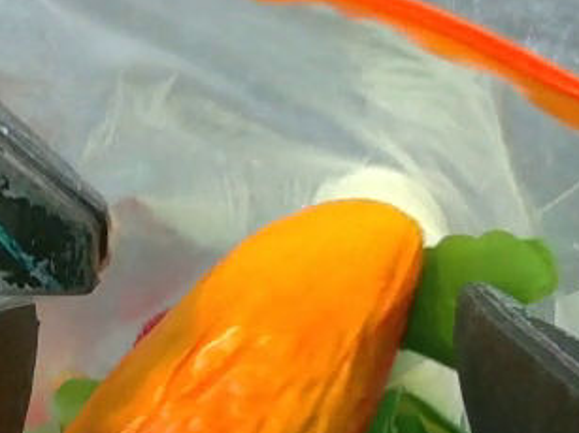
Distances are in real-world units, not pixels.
A straight line from the spot at pixel (496, 6) to the spot at pixel (455, 298) would be 355 millimeters long.
A straight line from the spot at pixel (504, 377) to the spot at pixel (380, 285) would be 37 millimeters long.
A straight line from the spot at pixel (12, 230) to the spot at pixel (153, 415) would be 37 millimeters long.
The spot at pixel (455, 298) appears at a camera distance of 162 millimeters.
